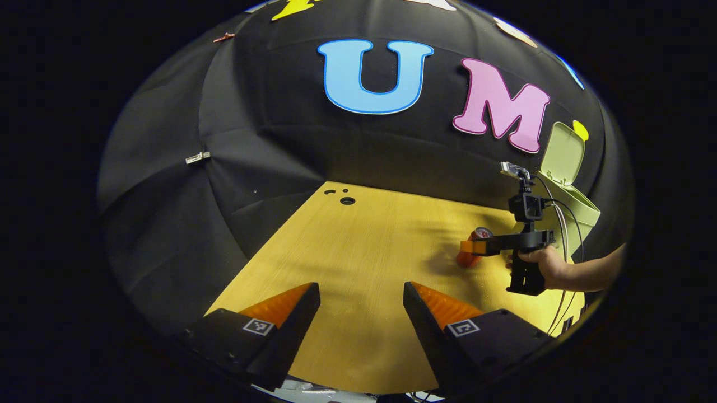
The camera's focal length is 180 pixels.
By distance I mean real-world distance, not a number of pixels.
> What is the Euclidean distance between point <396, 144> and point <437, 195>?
roughly 27.6 cm
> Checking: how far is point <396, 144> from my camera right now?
roughly 53.7 cm
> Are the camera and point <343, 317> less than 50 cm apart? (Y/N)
Y
